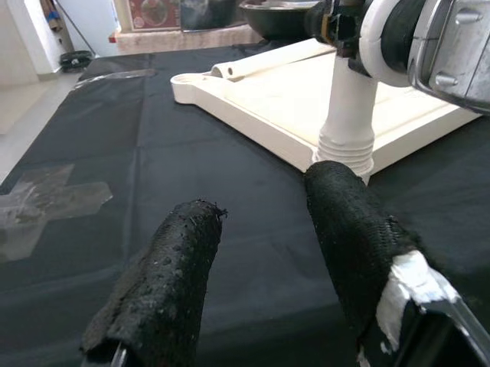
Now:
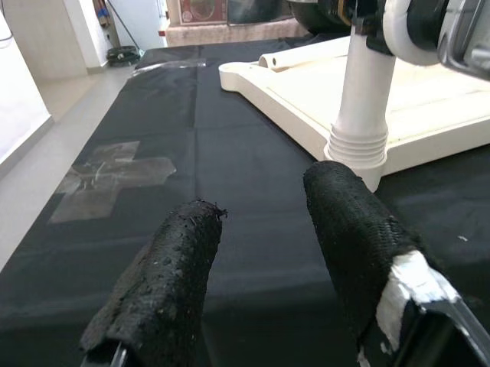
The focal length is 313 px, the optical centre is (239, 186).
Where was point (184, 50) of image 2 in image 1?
[134, 59]
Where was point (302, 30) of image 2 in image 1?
[257, 36]
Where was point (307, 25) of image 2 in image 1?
[261, 31]
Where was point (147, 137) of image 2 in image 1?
[84, 158]
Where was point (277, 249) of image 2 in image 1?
[215, 284]
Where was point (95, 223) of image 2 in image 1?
[12, 266]
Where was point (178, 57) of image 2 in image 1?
[125, 67]
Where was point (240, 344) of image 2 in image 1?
out of view
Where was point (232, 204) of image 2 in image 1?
hidden
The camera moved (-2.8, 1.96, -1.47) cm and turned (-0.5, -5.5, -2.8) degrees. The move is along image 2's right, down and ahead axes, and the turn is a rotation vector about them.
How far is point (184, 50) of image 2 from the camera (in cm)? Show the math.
In image 1: (134, 59)
Lens distortion: small
With the camera's turn undone = (134, 59) rotated by (0.5, 5.5, 2.8) degrees = (172, 55)
Shift in x = 172 − 184 = -12 px
Pixels from centre = 172 − 239 = -67 px
Depth = (focal length × move right − pixels from centre × move ahead) / shift = (313 × (-2.8) − (-67) × (-1.47)) / (-12) = (-876.4 − 98.49) / (-12) = -974.89 / (-12) = 81.2 cm
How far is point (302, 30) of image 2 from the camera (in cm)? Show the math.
In image 1: (257, 36)
Lens distortion: small
With the camera's turn undone = (257, 36) rotated by (0.5, 5.5, 2.8) degrees = (295, 33)
Shift in x = 295 − 302 = -7 px, too small to triangulate
Estimated depth ≈ 110.4 cm
